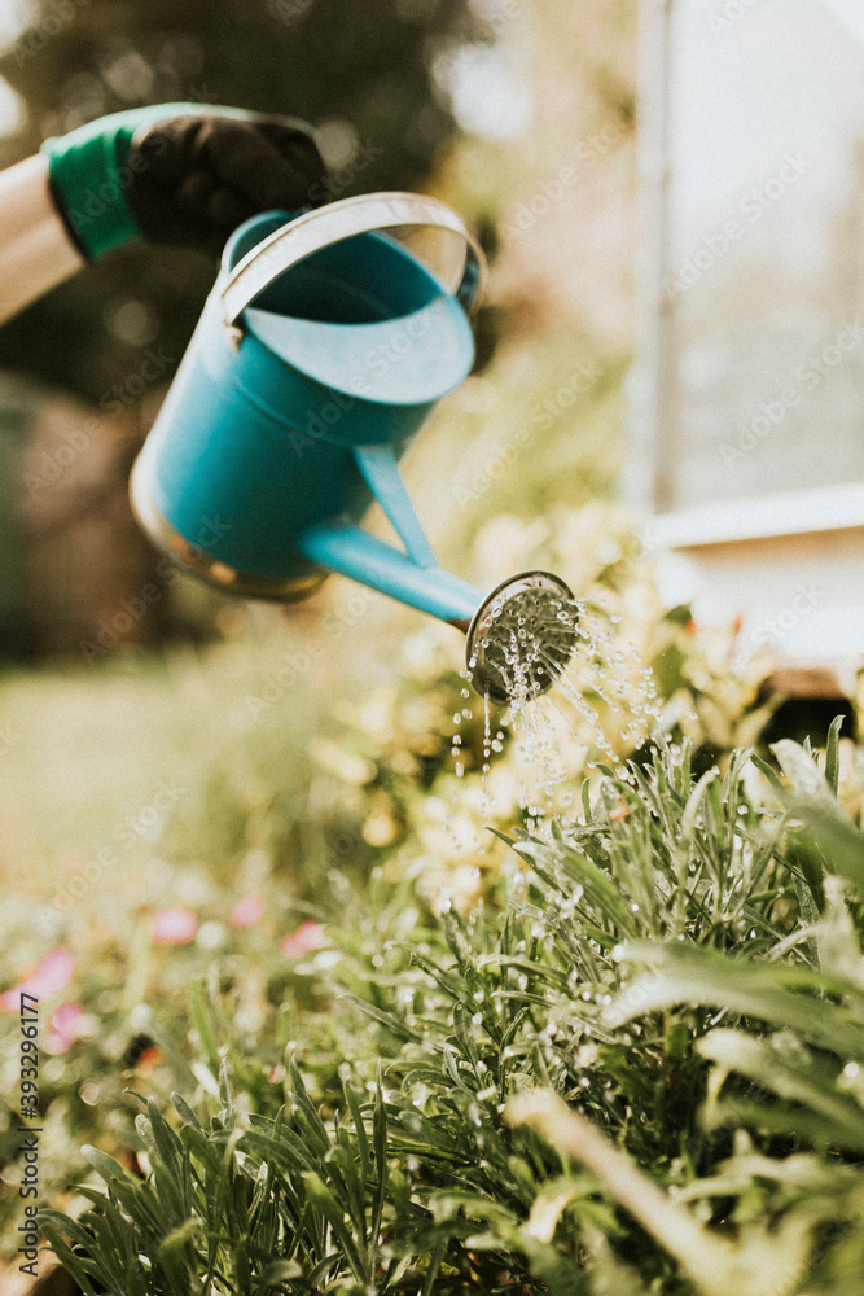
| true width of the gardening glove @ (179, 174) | 93 millimetres |
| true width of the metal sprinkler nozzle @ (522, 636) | 68 millimetres |
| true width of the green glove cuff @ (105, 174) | 85 millimetres |
